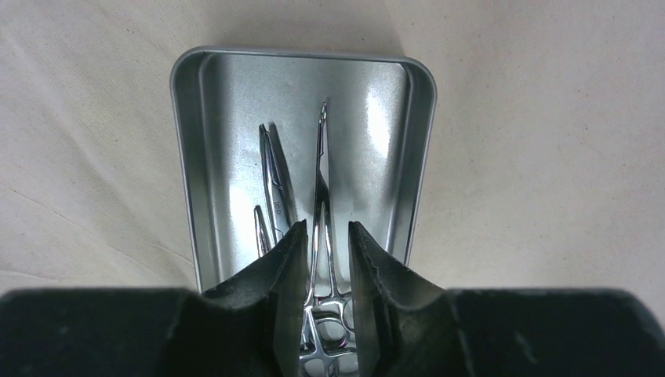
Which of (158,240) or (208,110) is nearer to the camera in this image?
(208,110)

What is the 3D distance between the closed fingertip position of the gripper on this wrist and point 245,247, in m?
0.046

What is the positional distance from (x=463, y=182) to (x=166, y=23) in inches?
5.51

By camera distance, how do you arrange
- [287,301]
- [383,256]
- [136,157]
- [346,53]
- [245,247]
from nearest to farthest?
[287,301], [383,256], [346,53], [136,157], [245,247]

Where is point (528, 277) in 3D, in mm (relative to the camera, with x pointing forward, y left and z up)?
(183, -108, -48)

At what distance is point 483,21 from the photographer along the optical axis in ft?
0.425

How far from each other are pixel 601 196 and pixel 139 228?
0.224 meters

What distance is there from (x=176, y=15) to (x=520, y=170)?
15.8 cm

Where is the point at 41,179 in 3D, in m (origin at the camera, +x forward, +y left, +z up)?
(0.148, 0.127, 0.005)

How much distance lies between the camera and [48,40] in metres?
0.125

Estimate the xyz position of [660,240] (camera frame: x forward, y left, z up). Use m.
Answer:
(0.176, -0.172, -0.027)

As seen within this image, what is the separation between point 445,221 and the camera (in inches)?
6.53

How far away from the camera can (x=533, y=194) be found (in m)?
0.161

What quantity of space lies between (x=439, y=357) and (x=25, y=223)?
0.645ft

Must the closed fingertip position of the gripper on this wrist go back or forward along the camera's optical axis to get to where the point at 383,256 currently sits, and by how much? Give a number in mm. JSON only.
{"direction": "back", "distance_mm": 49}

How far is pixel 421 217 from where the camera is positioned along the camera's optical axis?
0.538 ft

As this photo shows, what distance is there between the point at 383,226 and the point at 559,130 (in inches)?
3.50

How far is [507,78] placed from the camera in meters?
0.138

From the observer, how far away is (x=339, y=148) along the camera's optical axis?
0.148 meters

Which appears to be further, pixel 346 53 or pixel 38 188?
pixel 38 188

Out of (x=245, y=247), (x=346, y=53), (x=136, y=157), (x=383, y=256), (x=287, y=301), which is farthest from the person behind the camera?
(x=245, y=247)

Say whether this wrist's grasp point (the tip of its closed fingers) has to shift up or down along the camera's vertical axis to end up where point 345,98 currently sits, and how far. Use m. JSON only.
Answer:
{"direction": "up", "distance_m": 0.054}

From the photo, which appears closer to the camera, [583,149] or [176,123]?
[176,123]

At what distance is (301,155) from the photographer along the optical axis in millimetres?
149

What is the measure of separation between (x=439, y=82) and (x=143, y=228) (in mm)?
150

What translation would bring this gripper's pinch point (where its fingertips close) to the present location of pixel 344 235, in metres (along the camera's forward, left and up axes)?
(0.017, -0.008, -0.006)

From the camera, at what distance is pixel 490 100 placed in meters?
0.142
